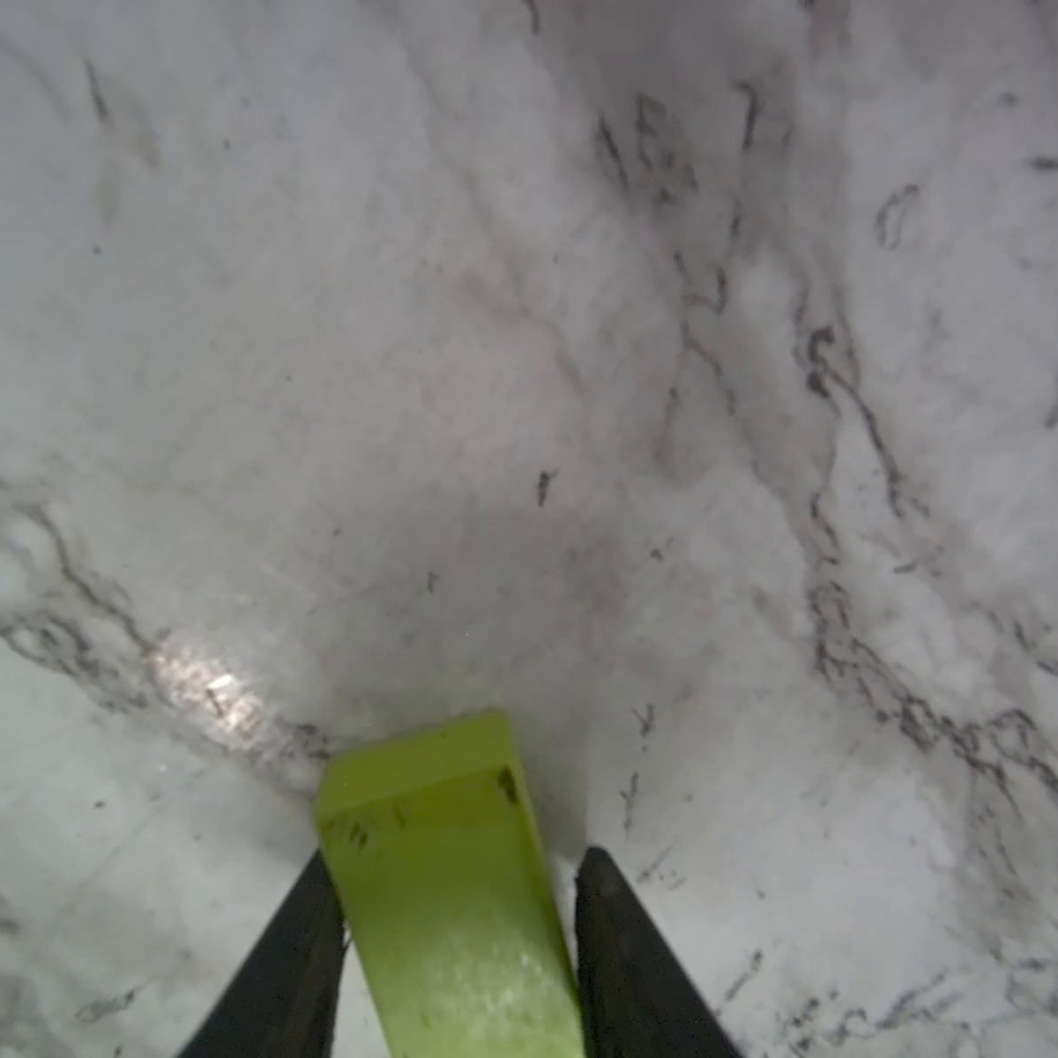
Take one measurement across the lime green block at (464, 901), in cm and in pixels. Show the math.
Physical span: about 2.8 cm
Endpoints: (351, 930), (549, 880)
Span in the image = sqrt((549 - 351)^2 + (930 - 880)^2) = 204 px
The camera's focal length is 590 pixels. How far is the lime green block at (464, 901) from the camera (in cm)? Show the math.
Depth = focal length * physical span / span in the image = 590 * 2.8 / 204 = 8.1 cm
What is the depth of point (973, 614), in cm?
9.7
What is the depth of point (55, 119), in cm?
7.8
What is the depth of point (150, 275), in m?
0.082
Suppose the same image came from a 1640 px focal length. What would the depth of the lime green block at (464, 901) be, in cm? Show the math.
Depth = focal length * physical span / span in the image = 1640 * 2.8 / 204 = 22.5 cm
